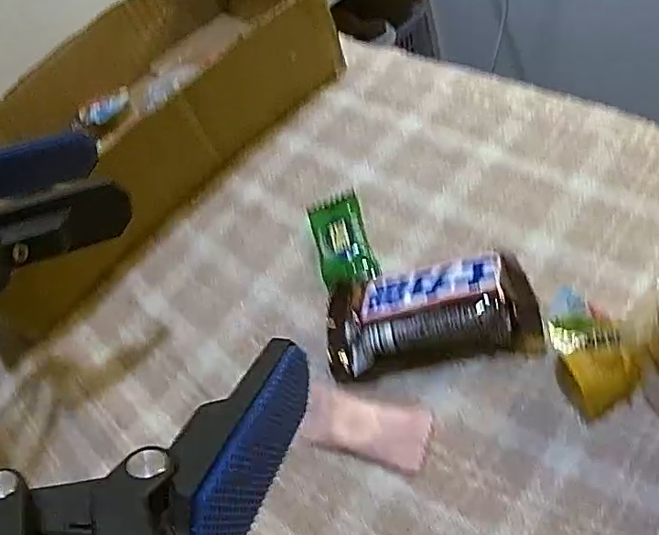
The spot at (123, 320) is further than the spot at (577, 357) by how much? I need it in cm. 10.6 centimeters
From where this photo was taken, how far away is the spot at (385, 265)? I need it in cm. 24.4 centimeters
What's the camera depth reading for the spot at (379, 262)? I need it in cm. 24.6 centimeters
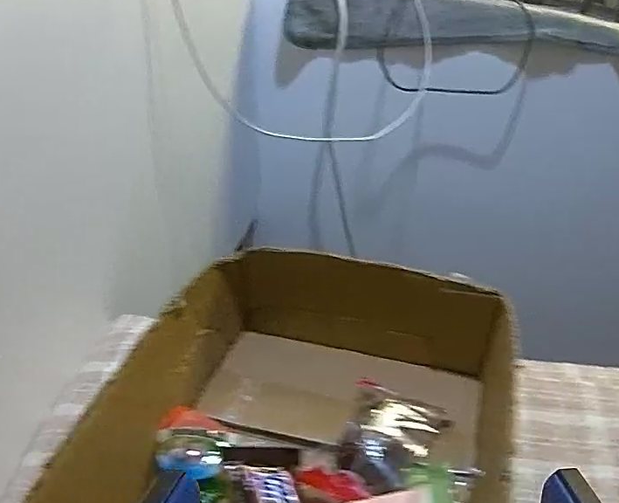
The spot at (515, 95) is further than the spot at (373, 323) by how much? I need it in cm. 30.8 centimeters
From where this photo was taken, how far away is the spot at (78, 341)? I need it in cm. 34.5 centimeters
What's the camera depth reading for the spot at (597, 235)? I need it in cm. 68.7 centimeters
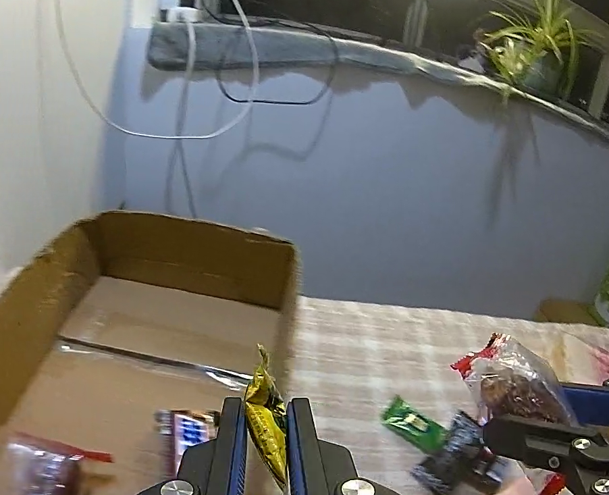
From where this photo was taken, how far away is the spot at (216, 410)? I need it in cm. 23.3 centimeters
What's the camera depth reading for the spot at (543, 389)? I need it in cm. 15.4 centimeters
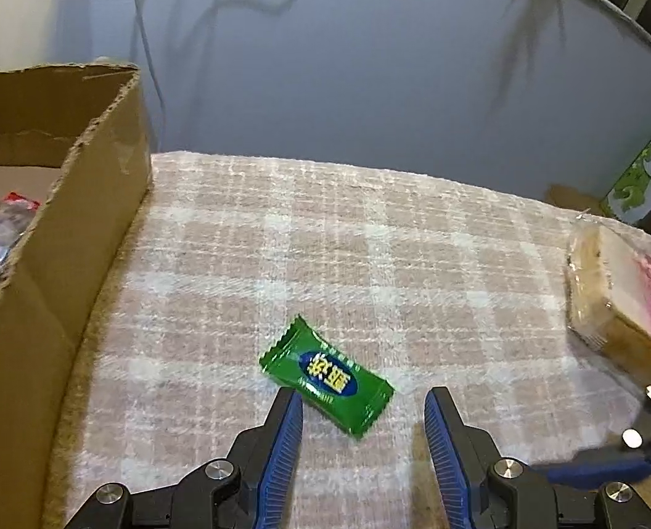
From where this photo was taken, how far away is the spot at (193, 468)? I need it in cm. 10.8 centimeters
What's the camera depth reading for the spot at (463, 85)? I need it in cm. 57.7 centimeters
